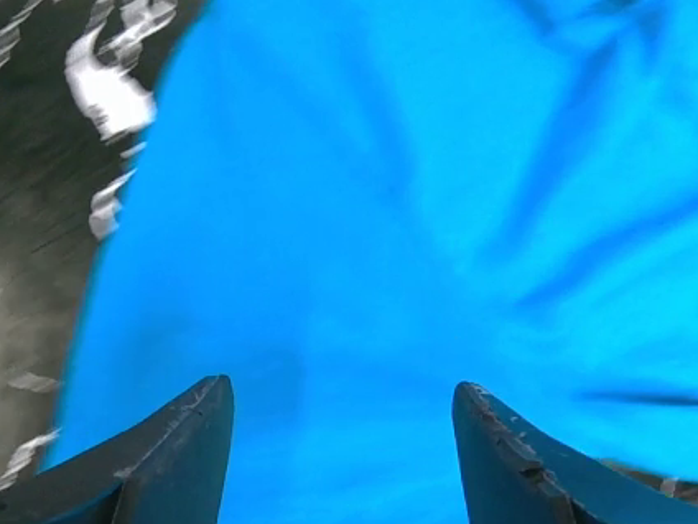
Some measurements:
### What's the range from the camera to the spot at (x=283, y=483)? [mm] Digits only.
219

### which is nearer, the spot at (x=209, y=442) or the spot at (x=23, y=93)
spot at (x=209, y=442)

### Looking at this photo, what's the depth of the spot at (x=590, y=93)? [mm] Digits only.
274

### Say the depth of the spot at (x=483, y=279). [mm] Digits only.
249

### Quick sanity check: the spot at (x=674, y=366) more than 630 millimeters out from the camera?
No

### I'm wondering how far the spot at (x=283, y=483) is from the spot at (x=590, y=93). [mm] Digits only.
200

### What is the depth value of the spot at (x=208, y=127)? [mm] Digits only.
219

